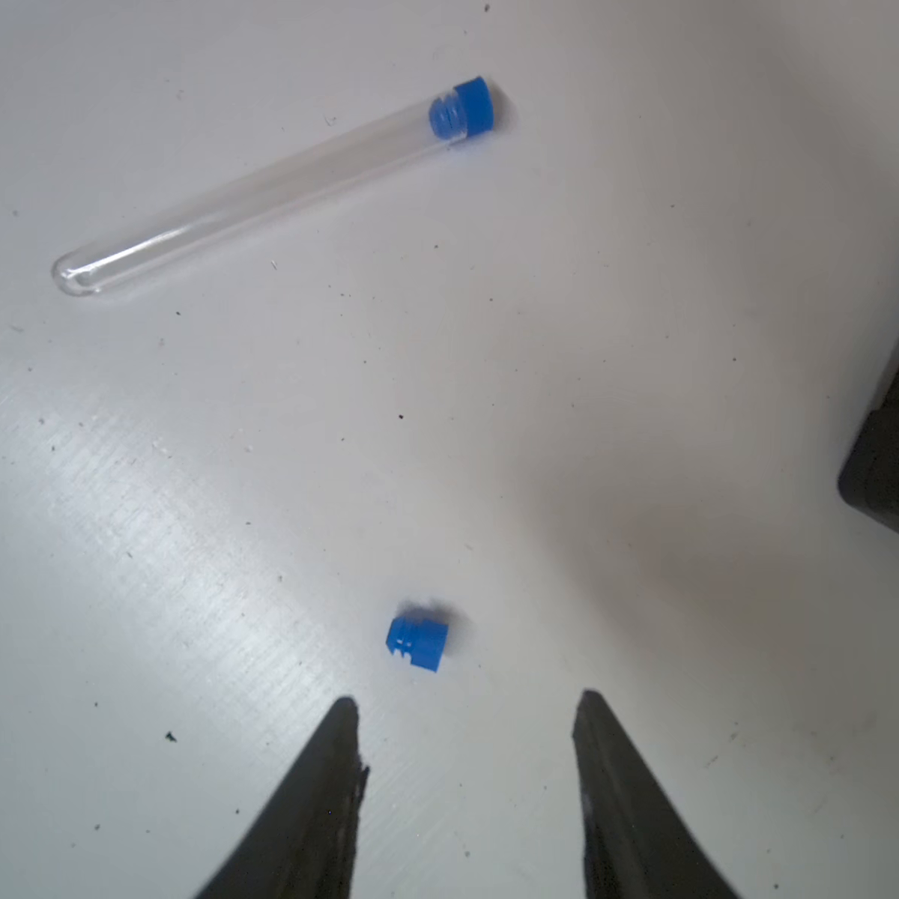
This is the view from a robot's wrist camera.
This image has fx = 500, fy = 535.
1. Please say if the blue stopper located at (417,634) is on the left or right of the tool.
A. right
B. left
B.
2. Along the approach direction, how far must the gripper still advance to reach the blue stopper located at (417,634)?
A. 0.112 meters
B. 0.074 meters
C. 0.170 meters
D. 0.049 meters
B.
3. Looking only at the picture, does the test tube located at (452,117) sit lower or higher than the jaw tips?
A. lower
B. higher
B.
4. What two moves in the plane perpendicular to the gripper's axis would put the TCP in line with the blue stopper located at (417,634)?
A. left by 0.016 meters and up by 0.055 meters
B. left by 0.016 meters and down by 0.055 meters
B.
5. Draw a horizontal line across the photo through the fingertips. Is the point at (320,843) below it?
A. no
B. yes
B.
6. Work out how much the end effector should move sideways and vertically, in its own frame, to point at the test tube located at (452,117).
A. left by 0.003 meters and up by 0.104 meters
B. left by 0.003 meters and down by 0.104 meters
A.
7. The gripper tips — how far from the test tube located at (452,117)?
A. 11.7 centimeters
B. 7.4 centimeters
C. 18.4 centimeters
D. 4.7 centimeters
C.
